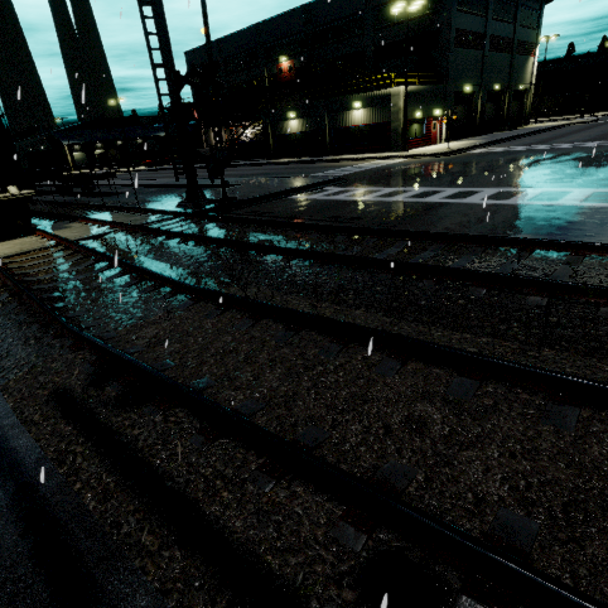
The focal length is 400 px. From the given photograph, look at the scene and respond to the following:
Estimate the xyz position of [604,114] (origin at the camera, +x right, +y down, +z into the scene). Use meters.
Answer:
(47.25, -29.61, 67.61)

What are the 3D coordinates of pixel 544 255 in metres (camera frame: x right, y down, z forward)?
(4.25, -0.83, 7.40)

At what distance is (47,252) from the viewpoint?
1178cm

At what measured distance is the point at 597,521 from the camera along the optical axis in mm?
2545

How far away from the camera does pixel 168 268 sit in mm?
9579

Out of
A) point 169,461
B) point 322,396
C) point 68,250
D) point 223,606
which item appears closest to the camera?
point 223,606

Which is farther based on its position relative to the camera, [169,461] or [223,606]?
[169,461]

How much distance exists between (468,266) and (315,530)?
5866 mm

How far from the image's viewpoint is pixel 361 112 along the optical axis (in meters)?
37.3

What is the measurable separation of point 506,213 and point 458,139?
37.4 metres

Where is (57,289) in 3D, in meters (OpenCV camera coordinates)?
(-5.35, -0.29, 8.56)

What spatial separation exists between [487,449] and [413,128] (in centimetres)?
3848

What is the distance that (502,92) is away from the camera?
4966 cm

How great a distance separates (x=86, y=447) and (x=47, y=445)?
499 mm

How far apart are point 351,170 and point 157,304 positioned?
23.0m

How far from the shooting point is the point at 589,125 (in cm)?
4744

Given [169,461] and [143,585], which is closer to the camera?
[143,585]

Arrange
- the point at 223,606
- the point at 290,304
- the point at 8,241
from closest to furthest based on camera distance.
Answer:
1. the point at 223,606
2. the point at 290,304
3. the point at 8,241

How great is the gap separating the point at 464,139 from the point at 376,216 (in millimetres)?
36162

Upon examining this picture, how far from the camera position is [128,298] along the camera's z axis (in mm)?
7679

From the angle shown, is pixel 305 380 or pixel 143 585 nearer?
pixel 143 585

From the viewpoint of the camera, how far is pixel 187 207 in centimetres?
1650

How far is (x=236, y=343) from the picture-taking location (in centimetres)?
544
